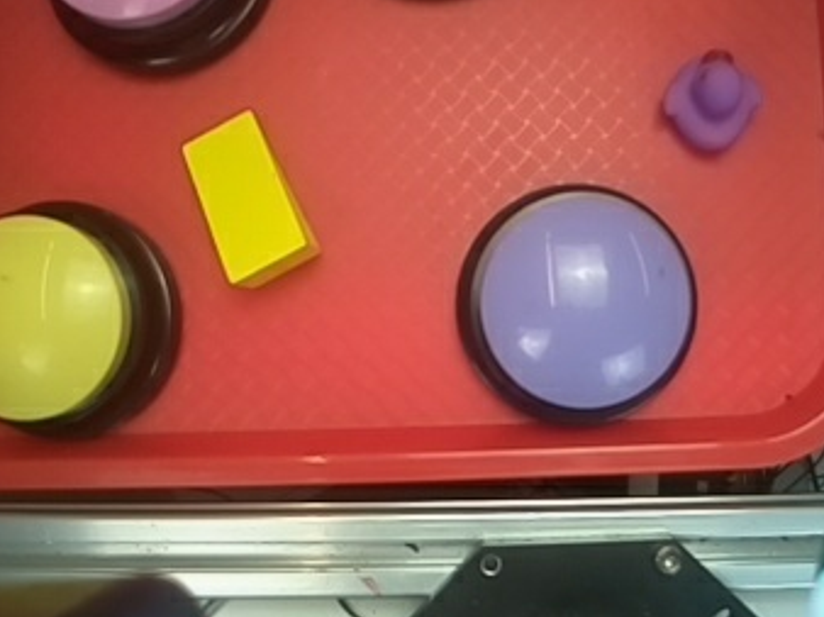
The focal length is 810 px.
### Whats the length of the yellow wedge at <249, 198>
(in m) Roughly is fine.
At its longest, the yellow wedge at <249, 198> measures roughly 0.06 metres.

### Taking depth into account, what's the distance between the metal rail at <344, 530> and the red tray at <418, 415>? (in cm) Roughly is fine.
The distance from the metal rail at <344, 530> to the red tray at <418, 415> is 5 centimetres.

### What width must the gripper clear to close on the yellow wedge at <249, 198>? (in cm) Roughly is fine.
Edge to edge, the yellow wedge at <249, 198> spans 3 centimetres.

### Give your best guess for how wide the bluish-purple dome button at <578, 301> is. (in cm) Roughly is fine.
A gripper closing on the bluish-purple dome button at <578, 301> needs an opening of about 8 centimetres.

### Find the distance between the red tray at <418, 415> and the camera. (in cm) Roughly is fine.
The z-distance from the camera to the red tray at <418, 415> is 30 centimetres.

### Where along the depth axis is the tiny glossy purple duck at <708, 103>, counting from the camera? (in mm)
The tiny glossy purple duck at <708, 103> appears at a camera distance of 283 millimetres.

